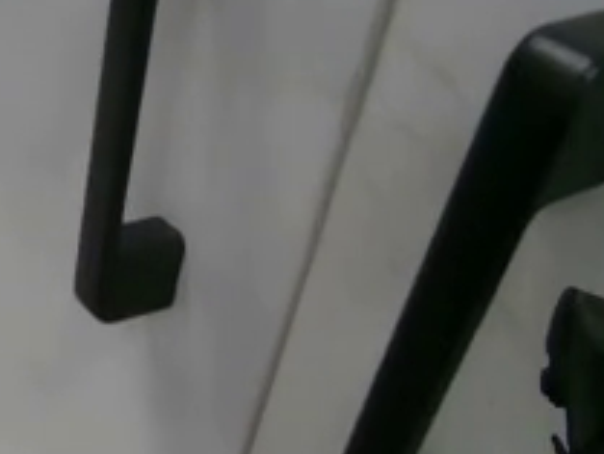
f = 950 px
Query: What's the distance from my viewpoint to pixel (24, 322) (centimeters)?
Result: 27.4 centimeters
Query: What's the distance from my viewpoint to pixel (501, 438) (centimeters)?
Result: 16.0 centimeters
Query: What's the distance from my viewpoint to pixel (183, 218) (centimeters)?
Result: 20.7 centimeters
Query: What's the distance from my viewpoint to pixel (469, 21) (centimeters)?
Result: 14.8 centimeters
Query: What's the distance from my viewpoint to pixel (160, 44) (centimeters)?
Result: 19.8 centimeters
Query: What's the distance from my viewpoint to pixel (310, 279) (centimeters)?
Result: 18.3 centimeters
